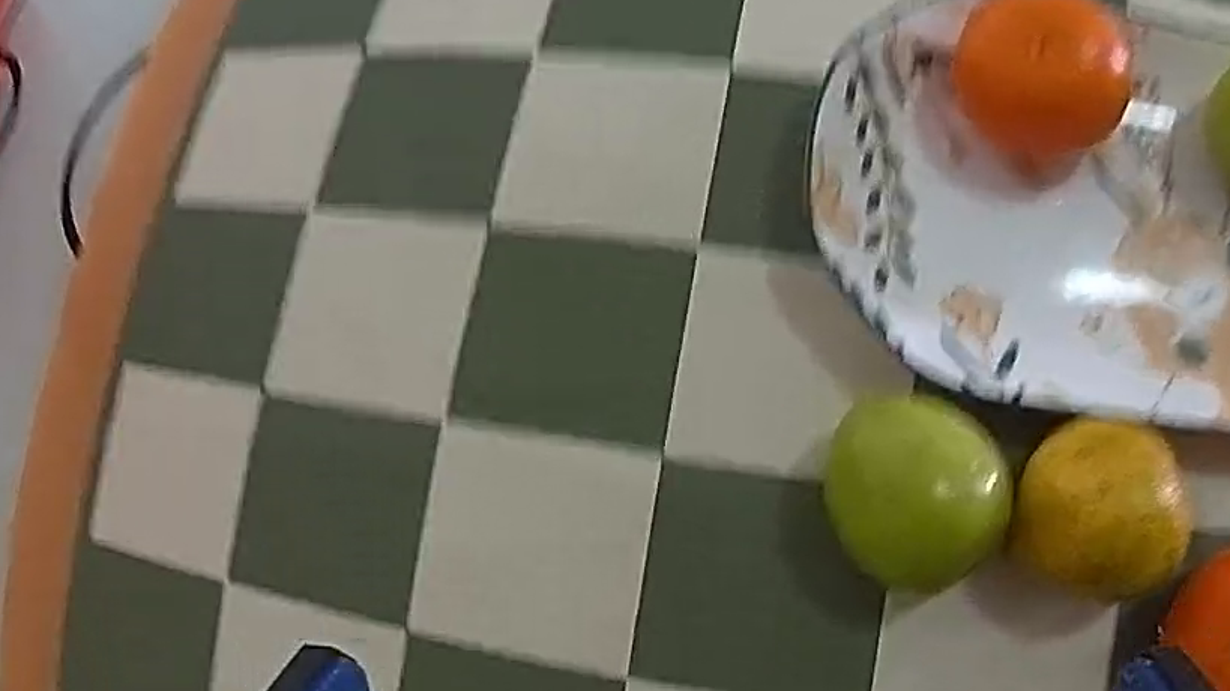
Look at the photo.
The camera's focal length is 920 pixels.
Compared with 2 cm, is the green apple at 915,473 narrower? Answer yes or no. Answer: No.
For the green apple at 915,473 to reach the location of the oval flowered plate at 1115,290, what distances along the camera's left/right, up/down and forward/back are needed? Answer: Right: 8.2 cm, up: 5.8 cm, forward: 4.7 cm.
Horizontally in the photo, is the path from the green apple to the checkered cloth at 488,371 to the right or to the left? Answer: Left.
